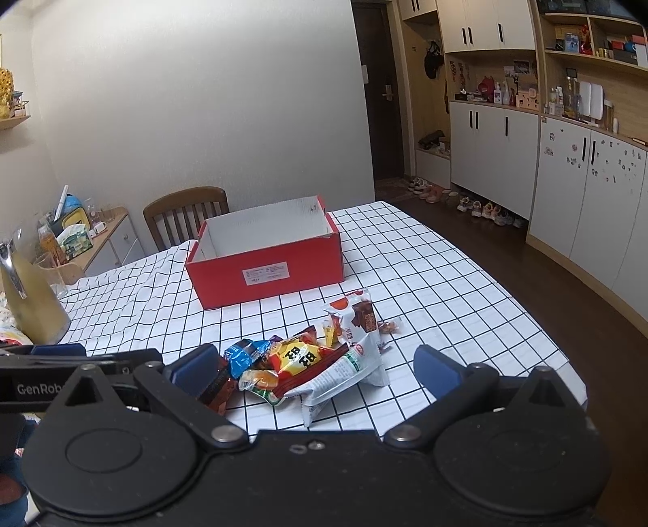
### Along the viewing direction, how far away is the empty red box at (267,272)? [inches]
It's roughly 20.5 inches from the lens.

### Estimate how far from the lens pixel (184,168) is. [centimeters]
Depth: 123.2 centimeters.

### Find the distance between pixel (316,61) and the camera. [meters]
1.134 meters, roughly.

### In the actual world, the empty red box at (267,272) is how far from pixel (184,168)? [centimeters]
Looks like 101.4 centimeters.

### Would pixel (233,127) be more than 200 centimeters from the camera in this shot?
No

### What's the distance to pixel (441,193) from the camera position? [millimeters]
The camera is 2595 millimeters from pixel (441,193).

